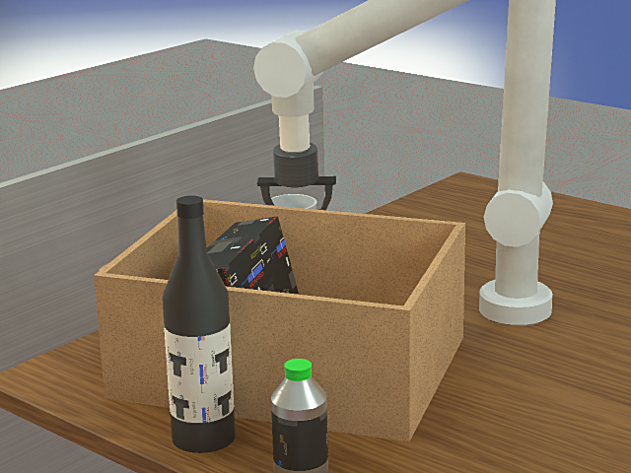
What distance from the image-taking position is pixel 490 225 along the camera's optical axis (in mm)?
1800

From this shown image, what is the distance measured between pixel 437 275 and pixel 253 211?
1.107 ft

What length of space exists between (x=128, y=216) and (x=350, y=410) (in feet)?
2.988

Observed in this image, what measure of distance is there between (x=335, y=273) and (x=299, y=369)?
1.324 feet

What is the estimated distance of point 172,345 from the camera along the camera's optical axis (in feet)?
4.877

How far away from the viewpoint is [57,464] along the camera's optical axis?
233.6 cm

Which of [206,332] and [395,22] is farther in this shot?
[395,22]

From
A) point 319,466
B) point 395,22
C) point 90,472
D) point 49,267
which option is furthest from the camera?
point 90,472

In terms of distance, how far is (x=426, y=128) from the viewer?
6.054 meters

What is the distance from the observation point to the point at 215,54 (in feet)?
24.980

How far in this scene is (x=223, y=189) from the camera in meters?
2.518

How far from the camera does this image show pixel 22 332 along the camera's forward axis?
2.206 metres

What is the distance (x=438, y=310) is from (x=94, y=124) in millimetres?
4817

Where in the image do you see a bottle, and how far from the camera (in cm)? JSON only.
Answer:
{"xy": [197, 341], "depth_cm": 147.2}

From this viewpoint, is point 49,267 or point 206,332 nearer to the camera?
point 206,332

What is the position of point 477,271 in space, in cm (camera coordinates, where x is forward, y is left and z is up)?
(202.8, -25.3, -5.5)

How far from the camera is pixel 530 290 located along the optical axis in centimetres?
184.0

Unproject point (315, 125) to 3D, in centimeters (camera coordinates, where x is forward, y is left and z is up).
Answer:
(269.5, -0.1, 23.0)
